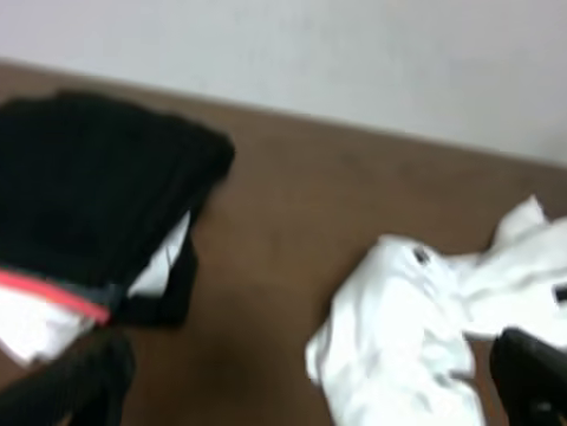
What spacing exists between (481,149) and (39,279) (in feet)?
2.31

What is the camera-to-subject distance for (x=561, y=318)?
40.3cm

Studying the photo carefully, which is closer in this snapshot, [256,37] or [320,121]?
[256,37]

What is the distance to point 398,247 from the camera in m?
0.38

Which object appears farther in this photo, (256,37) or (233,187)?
(256,37)

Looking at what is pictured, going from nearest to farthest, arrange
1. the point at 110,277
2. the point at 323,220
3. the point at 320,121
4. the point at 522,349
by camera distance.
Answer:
the point at 522,349, the point at 110,277, the point at 323,220, the point at 320,121

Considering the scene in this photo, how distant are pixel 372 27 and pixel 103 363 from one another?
1.899ft

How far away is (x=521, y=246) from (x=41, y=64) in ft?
2.35

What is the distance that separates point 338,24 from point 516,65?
0.985 ft

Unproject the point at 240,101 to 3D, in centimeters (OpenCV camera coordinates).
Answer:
(-6.9, -18.1, 63.0)

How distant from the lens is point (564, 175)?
2.272 ft

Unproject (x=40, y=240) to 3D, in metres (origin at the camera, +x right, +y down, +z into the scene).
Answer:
(-0.163, 0.019, 0.270)

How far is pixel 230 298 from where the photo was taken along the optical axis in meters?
0.37

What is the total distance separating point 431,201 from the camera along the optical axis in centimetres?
54.6

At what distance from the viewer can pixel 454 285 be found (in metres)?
0.37

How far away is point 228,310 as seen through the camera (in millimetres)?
359

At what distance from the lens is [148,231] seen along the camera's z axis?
11.95 inches
